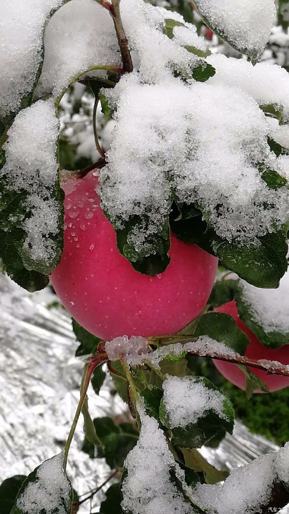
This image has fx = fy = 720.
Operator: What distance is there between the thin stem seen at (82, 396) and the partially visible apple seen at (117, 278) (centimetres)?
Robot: Approximately 6.7 centimeters
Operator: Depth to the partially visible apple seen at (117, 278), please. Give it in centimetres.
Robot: Approximately 34.8 centimeters
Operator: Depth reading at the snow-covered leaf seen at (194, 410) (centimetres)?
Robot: Approximately 35.1 centimeters
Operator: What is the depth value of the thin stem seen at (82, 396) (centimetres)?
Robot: Approximately 36.8 centimeters
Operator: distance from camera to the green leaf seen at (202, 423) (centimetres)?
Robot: Approximately 35.2 centimeters
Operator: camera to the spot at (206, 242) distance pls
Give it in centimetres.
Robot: Approximately 33.5 centimeters
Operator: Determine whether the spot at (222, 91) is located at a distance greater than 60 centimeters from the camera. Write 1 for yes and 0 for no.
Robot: 0
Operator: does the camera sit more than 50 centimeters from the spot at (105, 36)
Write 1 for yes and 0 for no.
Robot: 0
